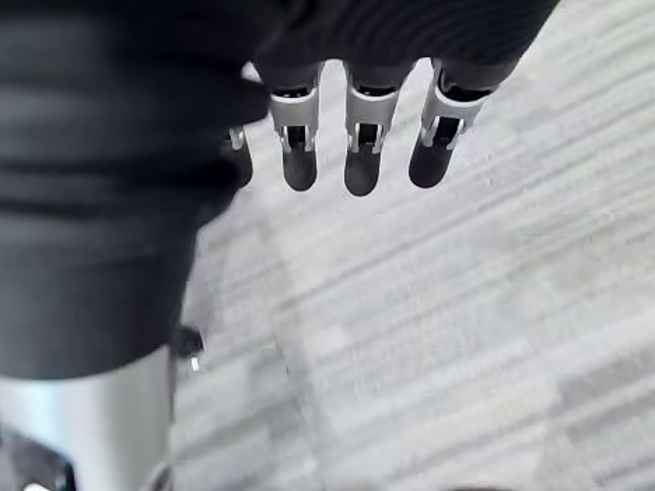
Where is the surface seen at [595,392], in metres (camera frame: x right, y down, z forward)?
(0.358, 0.198, 0.601)

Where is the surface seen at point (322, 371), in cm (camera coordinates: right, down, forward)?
(-0.9, 20.7, 69.2)

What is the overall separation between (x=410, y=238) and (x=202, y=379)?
1.471 ft

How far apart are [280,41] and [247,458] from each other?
722 mm

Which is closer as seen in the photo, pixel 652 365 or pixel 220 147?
pixel 220 147

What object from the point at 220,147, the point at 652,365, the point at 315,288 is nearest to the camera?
the point at 220,147

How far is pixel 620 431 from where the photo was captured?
0.58 meters

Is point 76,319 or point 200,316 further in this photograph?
point 200,316

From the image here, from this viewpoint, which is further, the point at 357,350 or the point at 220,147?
the point at 357,350

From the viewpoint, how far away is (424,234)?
734 millimetres

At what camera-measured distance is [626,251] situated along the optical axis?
2.145 feet

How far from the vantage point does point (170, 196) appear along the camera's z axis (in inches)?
2.40

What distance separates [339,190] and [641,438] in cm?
57.2

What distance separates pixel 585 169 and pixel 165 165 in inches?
30.90

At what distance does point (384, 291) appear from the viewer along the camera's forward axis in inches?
28.10

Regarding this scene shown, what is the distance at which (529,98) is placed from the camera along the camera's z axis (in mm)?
783

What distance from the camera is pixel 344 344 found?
0.70 meters

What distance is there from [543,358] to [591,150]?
34.5 centimetres

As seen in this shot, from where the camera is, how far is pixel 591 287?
0.65m

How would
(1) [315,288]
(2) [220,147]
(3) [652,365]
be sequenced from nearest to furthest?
(2) [220,147] < (3) [652,365] < (1) [315,288]

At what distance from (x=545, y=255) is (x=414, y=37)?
0.67 metres

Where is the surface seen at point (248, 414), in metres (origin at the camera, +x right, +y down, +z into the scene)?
(-0.134, 0.286, 0.699)

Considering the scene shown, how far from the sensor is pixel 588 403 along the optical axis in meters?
0.60
